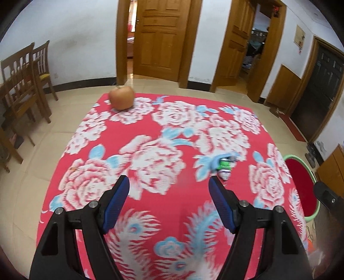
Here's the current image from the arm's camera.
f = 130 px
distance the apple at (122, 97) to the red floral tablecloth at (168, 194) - 9 inches
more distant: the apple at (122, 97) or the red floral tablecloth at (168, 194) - the apple
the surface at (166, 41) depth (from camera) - 58 inches
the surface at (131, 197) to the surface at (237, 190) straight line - 7 inches
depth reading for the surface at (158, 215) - 7 inches
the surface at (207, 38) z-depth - 48 inches
